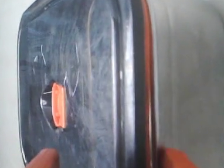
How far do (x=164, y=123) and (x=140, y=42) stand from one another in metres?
0.04

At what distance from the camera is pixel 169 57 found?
0.432 ft

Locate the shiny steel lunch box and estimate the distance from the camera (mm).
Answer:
(187, 71), 142 mm

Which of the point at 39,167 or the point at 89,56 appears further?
the point at 89,56

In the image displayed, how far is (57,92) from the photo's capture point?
0.17 metres

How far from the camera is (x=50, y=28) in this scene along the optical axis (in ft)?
0.58

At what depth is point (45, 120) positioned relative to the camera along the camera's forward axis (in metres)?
0.19

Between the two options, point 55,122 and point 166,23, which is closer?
point 166,23

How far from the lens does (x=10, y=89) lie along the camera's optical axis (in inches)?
26.47

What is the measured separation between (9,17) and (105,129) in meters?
0.58

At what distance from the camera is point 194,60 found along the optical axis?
14.6 centimetres

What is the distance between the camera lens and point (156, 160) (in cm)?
11.6

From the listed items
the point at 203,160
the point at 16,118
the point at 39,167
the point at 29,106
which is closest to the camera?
the point at 39,167

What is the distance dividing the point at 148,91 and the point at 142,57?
1.4 centimetres

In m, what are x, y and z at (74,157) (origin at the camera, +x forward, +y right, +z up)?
(0.155, -0.020, -0.040)

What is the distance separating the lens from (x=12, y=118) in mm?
675

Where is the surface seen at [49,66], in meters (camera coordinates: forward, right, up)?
(0.179, -0.038, 0.010)
